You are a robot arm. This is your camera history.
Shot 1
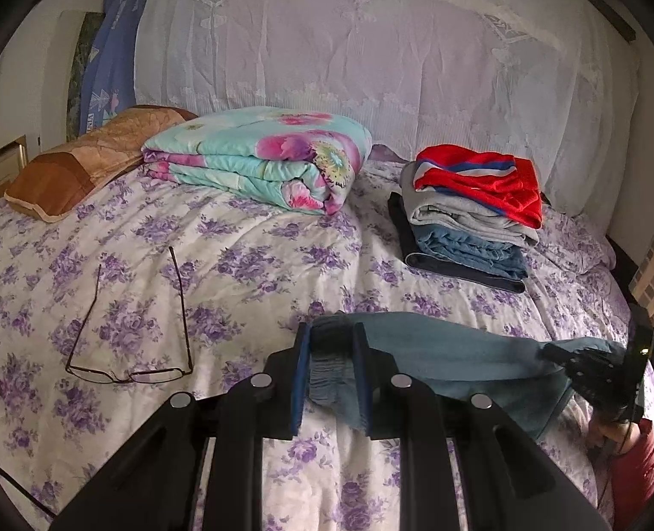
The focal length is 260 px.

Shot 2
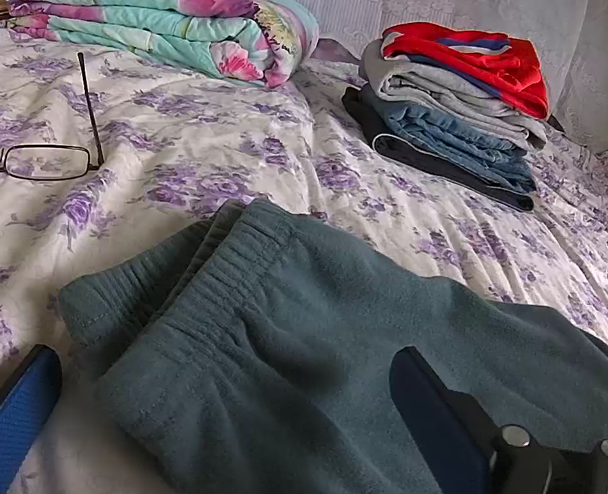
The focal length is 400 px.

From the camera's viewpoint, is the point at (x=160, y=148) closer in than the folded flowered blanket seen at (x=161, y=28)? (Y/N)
Y
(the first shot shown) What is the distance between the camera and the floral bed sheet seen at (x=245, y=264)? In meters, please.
approx. 0.299m
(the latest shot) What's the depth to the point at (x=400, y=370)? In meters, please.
approx. 0.109m
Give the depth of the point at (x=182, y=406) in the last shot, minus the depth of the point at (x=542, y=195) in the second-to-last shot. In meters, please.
-0.542m
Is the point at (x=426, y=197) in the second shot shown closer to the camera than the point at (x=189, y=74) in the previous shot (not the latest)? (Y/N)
Y
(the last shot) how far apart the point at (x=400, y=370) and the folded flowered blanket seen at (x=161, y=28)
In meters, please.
approx. 0.494m
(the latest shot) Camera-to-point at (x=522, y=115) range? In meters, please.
approx. 0.457m
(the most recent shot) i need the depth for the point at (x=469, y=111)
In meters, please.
approx. 0.450m
